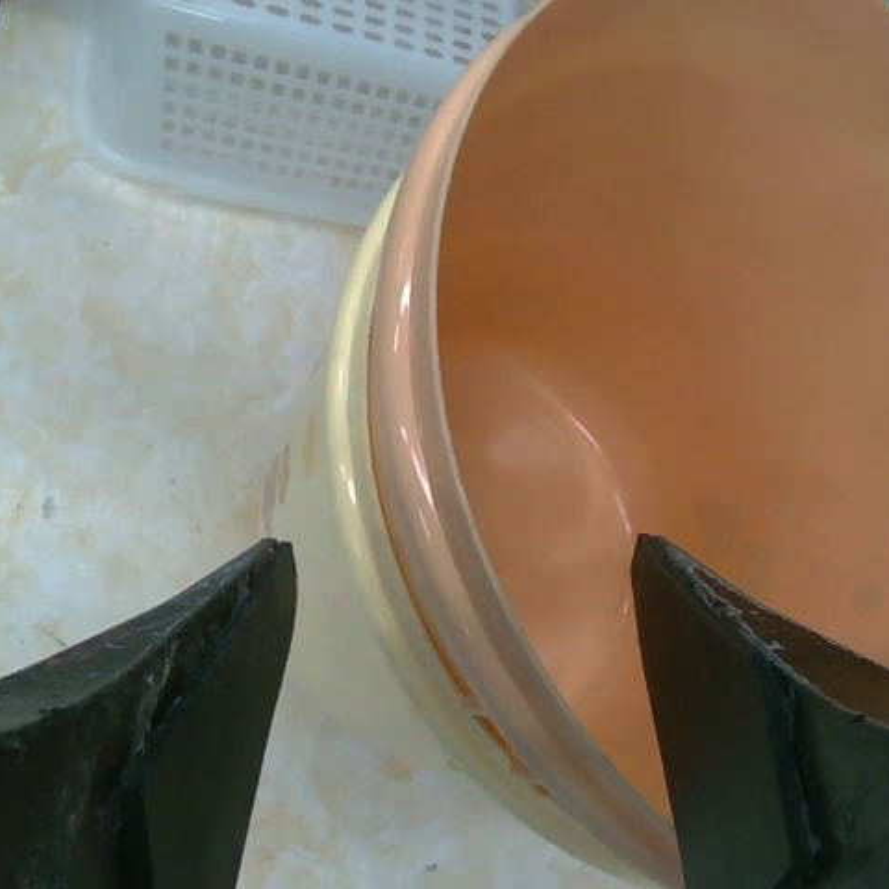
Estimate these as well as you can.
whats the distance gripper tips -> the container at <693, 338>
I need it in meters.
0.19
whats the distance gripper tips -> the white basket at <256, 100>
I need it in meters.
0.35
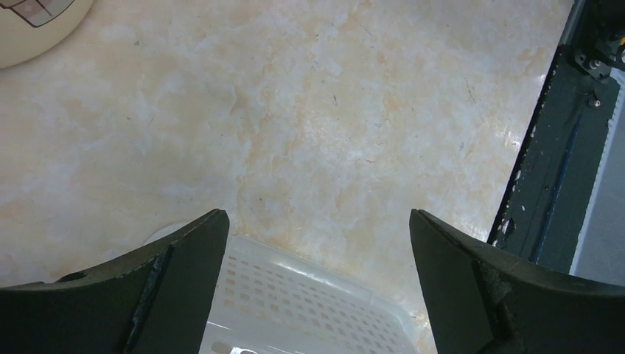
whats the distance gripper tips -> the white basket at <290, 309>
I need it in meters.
0.10
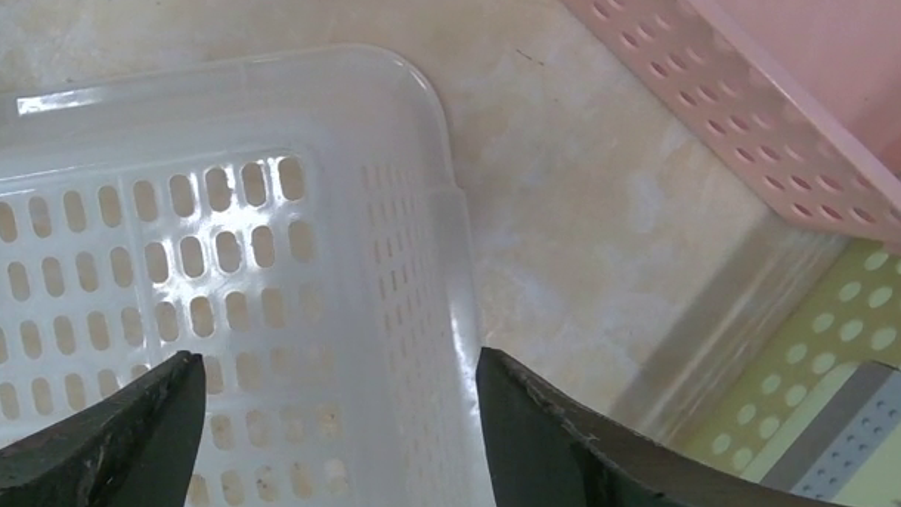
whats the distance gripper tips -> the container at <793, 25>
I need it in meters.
0.23
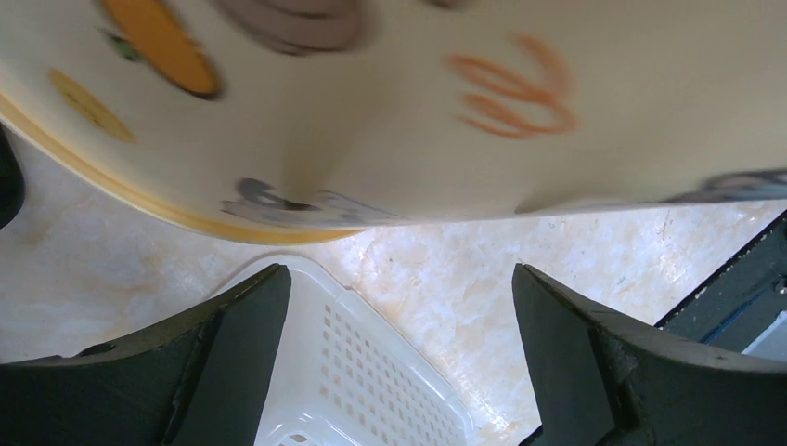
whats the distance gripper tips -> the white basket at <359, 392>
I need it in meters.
0.12
